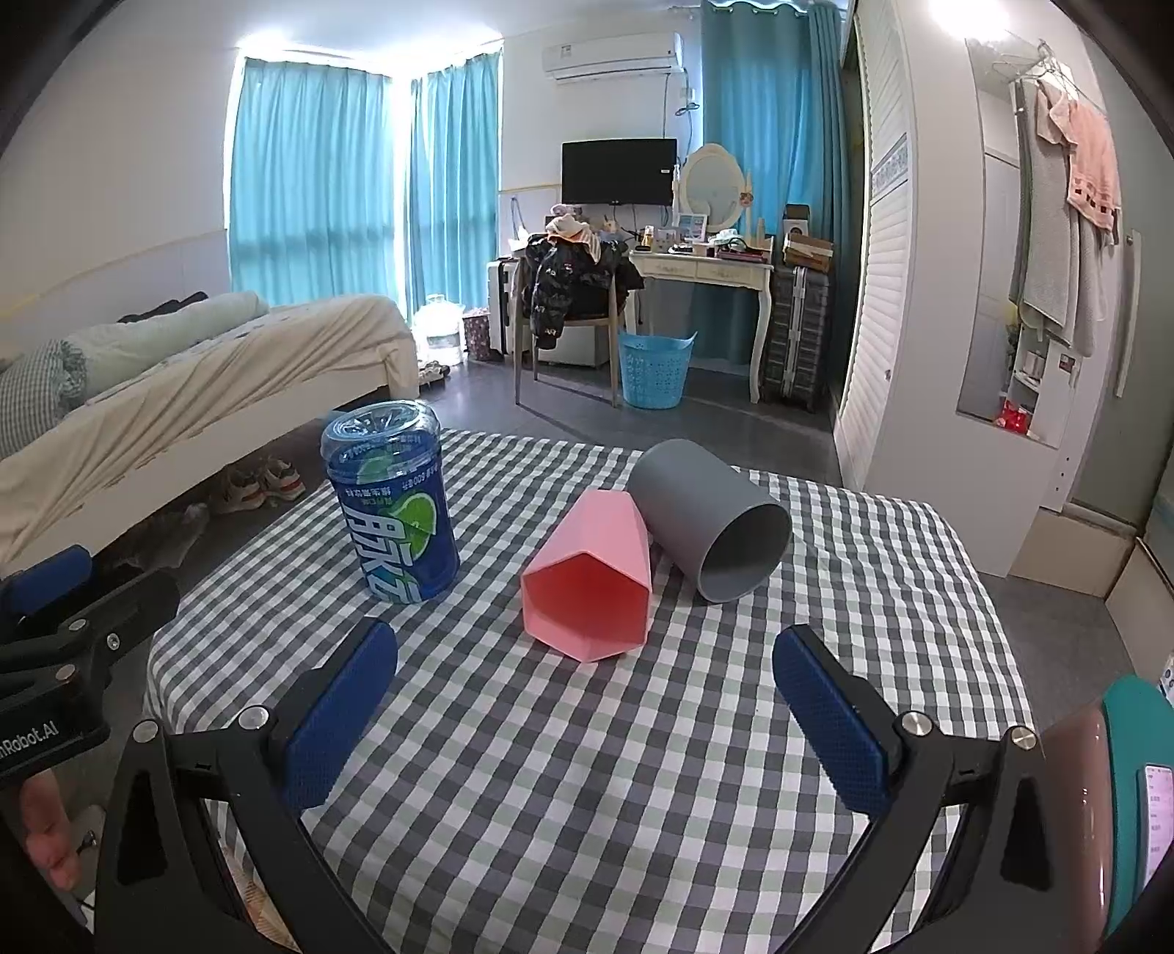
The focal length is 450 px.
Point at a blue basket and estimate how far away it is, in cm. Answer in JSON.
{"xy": [654, 365], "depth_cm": 193.8}
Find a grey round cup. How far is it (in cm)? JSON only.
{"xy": [690, 511], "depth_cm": 25.4}
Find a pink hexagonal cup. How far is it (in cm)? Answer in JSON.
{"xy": [588, 581], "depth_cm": 20.9}
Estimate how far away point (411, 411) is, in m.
0.247
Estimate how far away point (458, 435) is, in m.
0.477
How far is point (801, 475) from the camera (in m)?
1.539
